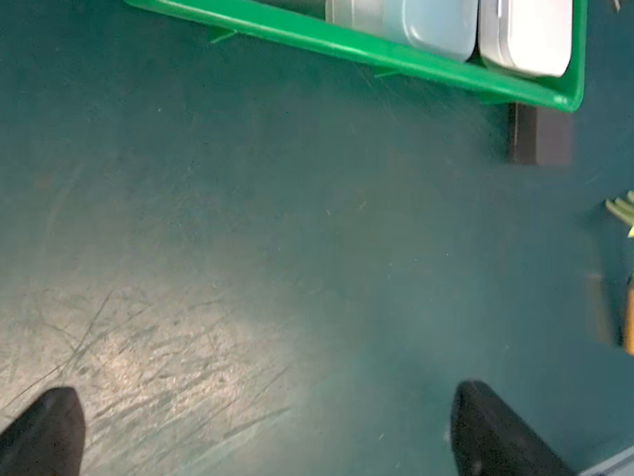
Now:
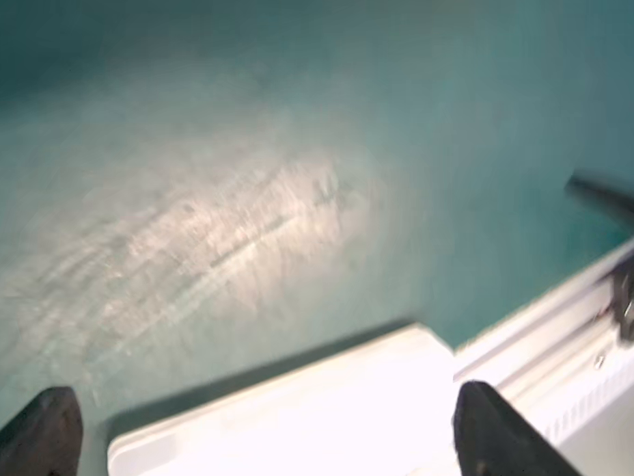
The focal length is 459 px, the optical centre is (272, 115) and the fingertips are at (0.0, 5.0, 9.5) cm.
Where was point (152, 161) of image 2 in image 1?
[211, 334]
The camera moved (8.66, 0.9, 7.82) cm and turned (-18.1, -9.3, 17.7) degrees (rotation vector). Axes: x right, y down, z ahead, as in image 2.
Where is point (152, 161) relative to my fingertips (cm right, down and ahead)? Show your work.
Same point in image 1: (211, 334)
Lens distortion: small
With the camera's turn undone = (211, 334) rotated by (18.1, 9.3, -17.7) degrees = (329, 173)
Parallax in x = 329 - 152 = 177 px
Pixels from centre = 329 - 272 = 57 px
Depth = (focal length * move right - pixels from centre * move ahead) / parallax = (459 * 8.66 - 57 * 7.82) / 177 = (3974.94 - 445.74) / 177 = 3529.2 / 177 = 19.9 cm
Right of the camera = (x - centre x) * depth / focal length = (152 - 272) * 19.9 / 459 = -5.2 cm
Down from the camera = (y - centre y) * depth / focal length = (161 - 115) * 19.9 / 459 = 2.0 cm
Offset = (right, down, depth) - fingertips = (-5.2, 2.0, 19.9) - (0.0, 5.0, 9.5) = (-5.2, -3.0, 10.4) cm
If I closed now, would that point be between the fingertips? no
